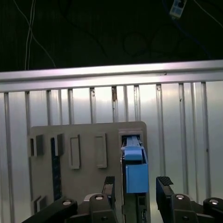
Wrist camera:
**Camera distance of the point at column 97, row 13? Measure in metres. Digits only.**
1.184

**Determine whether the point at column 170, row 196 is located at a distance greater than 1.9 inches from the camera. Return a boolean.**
true

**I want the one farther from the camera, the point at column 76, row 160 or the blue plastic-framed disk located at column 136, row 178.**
point at column 76, row 160

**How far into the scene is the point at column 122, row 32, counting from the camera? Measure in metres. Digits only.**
1.168

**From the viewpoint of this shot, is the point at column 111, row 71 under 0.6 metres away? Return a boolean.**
true

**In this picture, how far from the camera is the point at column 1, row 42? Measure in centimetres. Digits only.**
126.3

